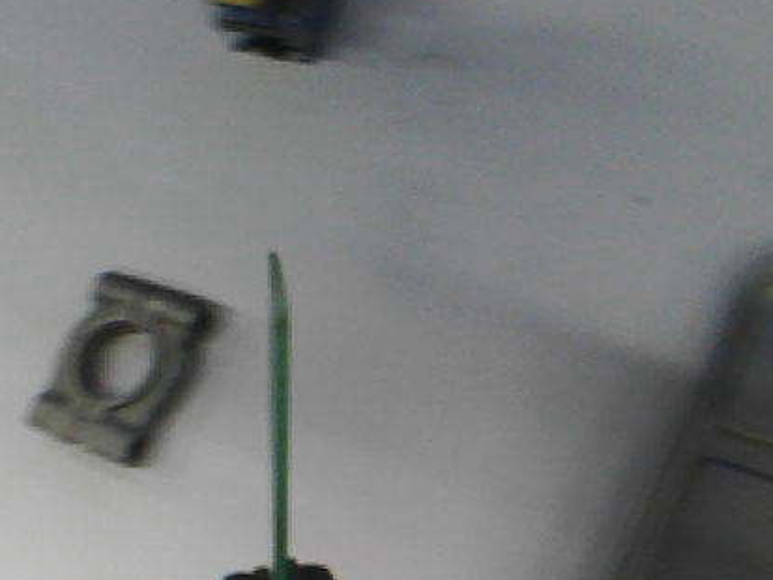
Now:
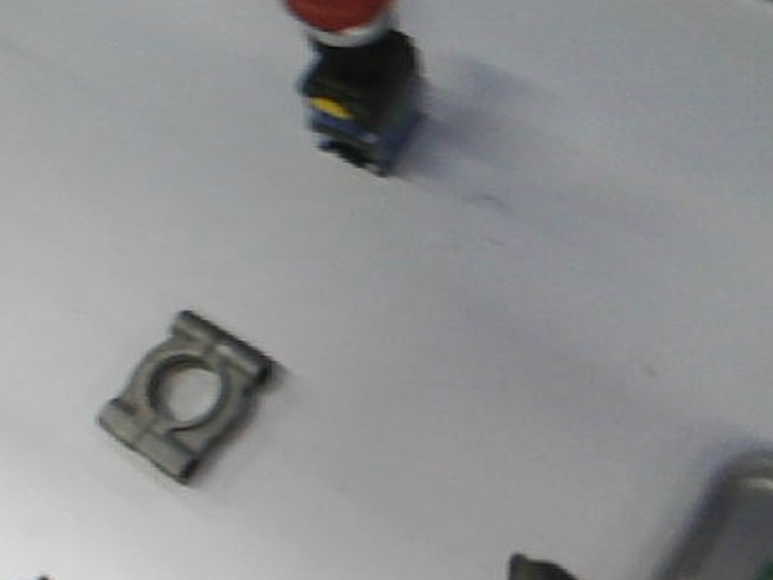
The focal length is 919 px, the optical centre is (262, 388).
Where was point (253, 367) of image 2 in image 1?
[189, 316]
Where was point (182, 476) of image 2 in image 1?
[129, 458]
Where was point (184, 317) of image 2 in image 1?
[106, 280]
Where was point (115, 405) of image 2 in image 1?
[45, 399]
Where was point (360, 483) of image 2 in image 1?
[332, 412]
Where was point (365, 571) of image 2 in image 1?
[361, 507]
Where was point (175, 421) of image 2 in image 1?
[113, 399]
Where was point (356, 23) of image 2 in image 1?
out of view
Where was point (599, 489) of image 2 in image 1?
[599, 346]
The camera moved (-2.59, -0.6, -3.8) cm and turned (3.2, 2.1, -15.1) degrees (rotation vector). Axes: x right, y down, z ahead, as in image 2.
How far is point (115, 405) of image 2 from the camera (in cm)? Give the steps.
Same point in image 1: (45, 399)
Lens distortion: small
With the camera's turn undone = (45, 399) rotated by (-3.2, -2.1, 15.1) degrees = (7, 388)
Shift in x = 7 - 115 = -108 px
Pixels from centre = 7 - 262 = -255 px
Depth = (focal length * move right - pixels from centre * move ahead) / shift = (919 * (-2.59) - (-255) * (-3.8)) / (-108) = (-2380.21 - 969) / (-108) = -3349.21 / (-108) = 31.0 cm
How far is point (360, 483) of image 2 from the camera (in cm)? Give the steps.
Same point in image 1: (332, 412)
Lens distortion: small
With the camera's turn undone = (332, 412) rotated by (-3.2, -2.1, 15.1) degrees = (283, 476)
Shift in x = 283 - 360 = -77 px
Pixels from centre = 283 - 262 = 21 px
Depth = (focal length * move right - pixels from centre * move ahead) / shift = (919 * (-2.59) - 21 * (-3.8)) / (-77) = (-2380.21 - (-79.8)) / (-77) = -2300.41 / (-77) = 29.9 cm
